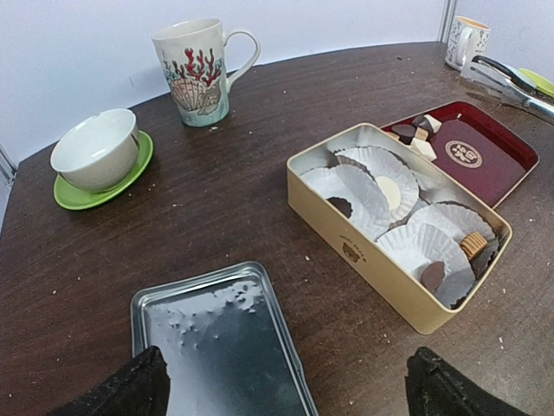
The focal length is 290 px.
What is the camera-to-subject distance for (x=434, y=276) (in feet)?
0.723

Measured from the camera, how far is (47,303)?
22.2 centimetres

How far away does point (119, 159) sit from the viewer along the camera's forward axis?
27.3cm

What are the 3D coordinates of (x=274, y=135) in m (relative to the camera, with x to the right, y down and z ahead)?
(-0.013, -0.105, 0.367)

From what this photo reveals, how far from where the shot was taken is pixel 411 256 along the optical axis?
241 mm

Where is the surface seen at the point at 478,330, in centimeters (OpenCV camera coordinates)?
(16.5, 9.6, 19.8)

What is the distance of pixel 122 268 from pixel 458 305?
29.8 centimetres

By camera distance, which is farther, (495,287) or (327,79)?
(327,79)

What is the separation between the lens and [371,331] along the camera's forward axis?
20.8 cm

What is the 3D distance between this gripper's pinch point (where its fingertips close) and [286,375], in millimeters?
114

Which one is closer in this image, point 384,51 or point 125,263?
point 125,263

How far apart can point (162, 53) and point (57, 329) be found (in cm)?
33.0

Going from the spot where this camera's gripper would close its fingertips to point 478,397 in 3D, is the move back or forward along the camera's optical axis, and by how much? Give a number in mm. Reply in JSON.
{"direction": "back", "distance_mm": 38}

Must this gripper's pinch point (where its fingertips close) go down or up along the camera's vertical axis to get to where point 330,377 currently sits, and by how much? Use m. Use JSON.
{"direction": "down", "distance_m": 0.063}

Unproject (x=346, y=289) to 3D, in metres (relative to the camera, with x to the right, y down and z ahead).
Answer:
(0.051, 0.059, 0.233)

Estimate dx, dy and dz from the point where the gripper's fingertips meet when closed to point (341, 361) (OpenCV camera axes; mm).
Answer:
(41, 54, 102)

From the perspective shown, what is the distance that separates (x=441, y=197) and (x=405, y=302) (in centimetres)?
12.2

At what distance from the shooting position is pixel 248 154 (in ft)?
1.130

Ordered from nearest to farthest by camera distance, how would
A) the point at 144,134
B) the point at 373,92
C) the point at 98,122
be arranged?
the point at 98,122 → the point at 144,134 → the point at 373,92

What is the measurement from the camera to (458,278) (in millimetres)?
214

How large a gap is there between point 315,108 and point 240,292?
29.3 centimetres

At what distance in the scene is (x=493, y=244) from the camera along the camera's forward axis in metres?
0.214

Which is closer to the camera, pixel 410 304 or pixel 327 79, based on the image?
pixel 410 304

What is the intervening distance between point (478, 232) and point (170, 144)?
378 millimetres

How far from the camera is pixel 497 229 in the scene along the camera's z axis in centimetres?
21.3

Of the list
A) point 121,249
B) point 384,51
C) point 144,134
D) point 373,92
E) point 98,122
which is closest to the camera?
point 121,249

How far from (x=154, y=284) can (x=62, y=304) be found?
0.355ft
